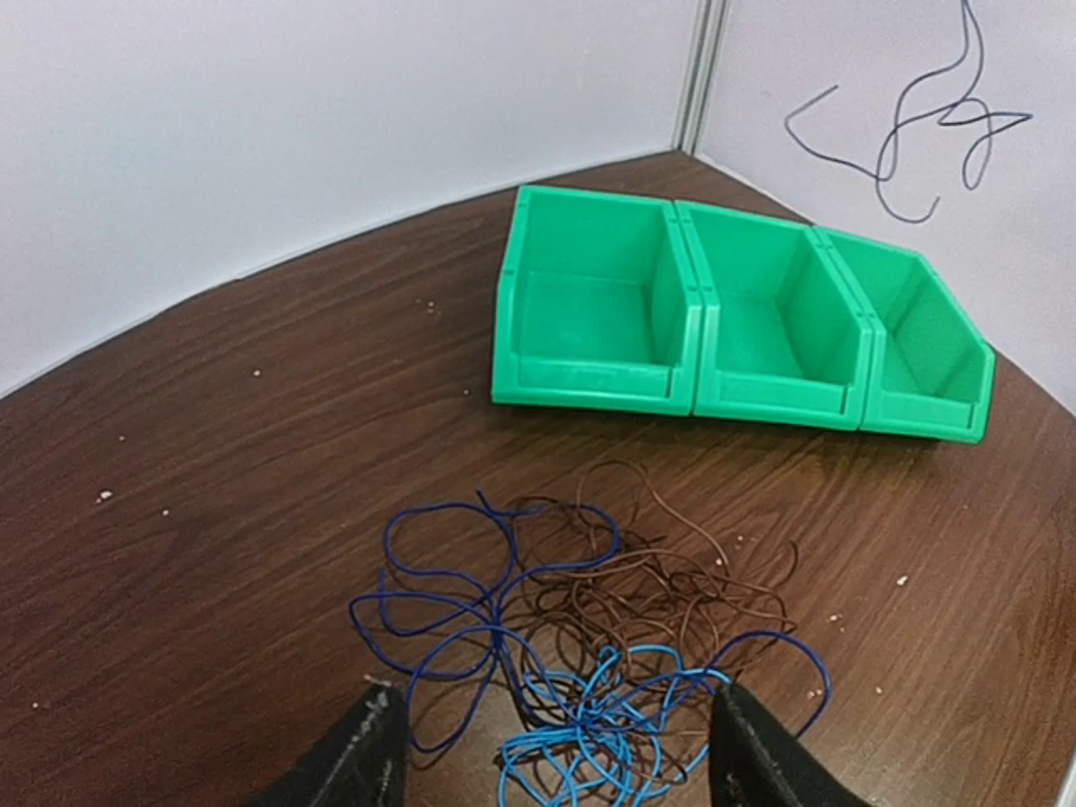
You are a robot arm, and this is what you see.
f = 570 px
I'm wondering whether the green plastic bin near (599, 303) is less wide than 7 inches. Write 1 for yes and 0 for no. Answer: 1
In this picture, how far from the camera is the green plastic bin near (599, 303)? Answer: It's about 17.3 inches away.
